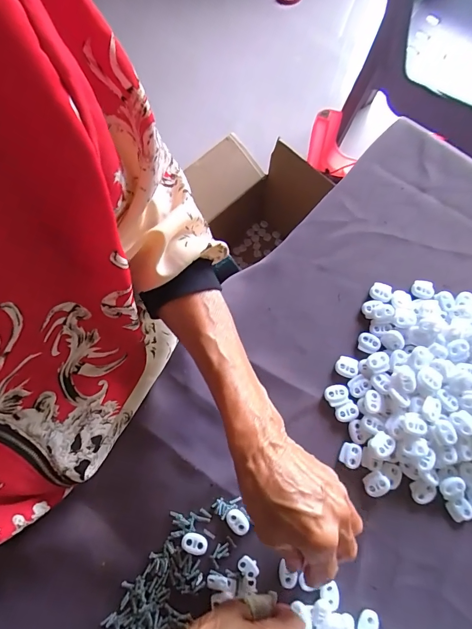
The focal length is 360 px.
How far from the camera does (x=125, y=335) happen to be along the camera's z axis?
0.289m

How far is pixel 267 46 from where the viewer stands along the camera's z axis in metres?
1.331

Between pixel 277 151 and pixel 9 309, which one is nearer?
pixel 9 309

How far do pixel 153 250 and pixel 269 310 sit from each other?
0.493 ft

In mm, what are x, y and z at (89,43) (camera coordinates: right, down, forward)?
(-75, -139, 186)

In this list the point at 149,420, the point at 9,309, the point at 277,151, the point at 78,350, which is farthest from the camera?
the point at 277,151

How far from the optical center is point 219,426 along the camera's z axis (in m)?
0.351

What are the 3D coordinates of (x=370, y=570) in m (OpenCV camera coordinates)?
(0.117, 0.224, 0.316)

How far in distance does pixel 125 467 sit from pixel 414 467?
266mm

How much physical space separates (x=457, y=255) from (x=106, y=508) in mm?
431

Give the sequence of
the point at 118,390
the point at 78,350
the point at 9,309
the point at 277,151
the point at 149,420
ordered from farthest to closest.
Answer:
the point at 277,151
the point at 149,420
the point at 118,390
the point at 78,350
the point at 9,309

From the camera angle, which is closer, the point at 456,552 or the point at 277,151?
the point at 456,552

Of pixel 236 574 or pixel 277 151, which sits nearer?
pixel 236 574

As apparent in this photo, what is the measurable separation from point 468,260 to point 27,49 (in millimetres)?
413

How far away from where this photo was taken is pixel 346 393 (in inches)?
13.80

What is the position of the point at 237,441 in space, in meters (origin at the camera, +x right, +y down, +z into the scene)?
(0.001, 0.092, 0.262)

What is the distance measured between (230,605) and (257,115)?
1.728 metres

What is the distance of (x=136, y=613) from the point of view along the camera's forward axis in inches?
12.13

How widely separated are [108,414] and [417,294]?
1.046 ft

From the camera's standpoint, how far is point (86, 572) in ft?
1.050

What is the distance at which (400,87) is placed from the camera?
657 mm

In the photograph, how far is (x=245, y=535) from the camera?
0.324m

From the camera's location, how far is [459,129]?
2.285ft
